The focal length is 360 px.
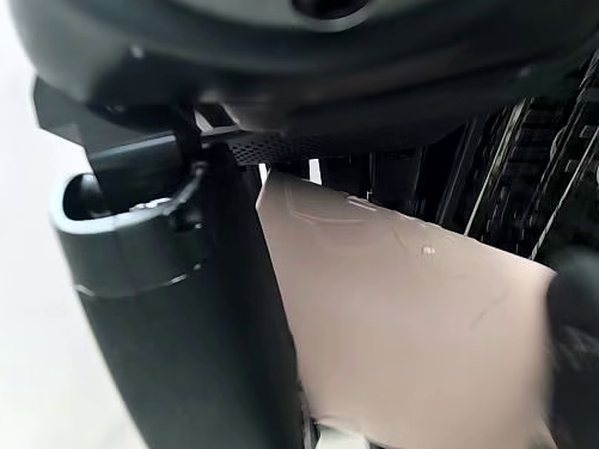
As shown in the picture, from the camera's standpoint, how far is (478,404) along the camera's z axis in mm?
83

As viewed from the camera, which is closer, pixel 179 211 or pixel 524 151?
pixel 179 211

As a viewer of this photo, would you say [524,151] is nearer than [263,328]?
No

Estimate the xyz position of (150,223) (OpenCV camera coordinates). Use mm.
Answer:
(-20, 0, 49)

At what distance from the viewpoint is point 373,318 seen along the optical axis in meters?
0.083

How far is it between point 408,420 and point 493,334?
0.029 meters

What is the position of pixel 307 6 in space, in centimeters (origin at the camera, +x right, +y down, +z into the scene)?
(0.1, -2.5, 4.4)

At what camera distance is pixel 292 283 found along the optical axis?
3.33 inches

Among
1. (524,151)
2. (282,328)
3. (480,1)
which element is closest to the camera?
(480,1)

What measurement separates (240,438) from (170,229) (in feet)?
0.131

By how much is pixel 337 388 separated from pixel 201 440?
0.115 ft

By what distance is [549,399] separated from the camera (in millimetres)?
82

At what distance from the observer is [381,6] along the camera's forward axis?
0.044 meters

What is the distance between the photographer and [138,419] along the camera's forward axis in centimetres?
5.9

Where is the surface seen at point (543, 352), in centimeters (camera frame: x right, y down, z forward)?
(5.7, 3.0, 8.5)

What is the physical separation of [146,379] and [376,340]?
0.164ft

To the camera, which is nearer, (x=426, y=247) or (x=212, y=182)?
(x=212, y=182)

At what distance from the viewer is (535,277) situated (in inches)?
3.51

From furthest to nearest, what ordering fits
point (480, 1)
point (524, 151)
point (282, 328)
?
1. point (524, 151)
2. point (282, 328)
3. point (480, 1)

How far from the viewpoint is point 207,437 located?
60 millimetres

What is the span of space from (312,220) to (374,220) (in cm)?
1.5

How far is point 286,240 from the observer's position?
0.286 ft

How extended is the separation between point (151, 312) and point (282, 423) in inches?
1.33
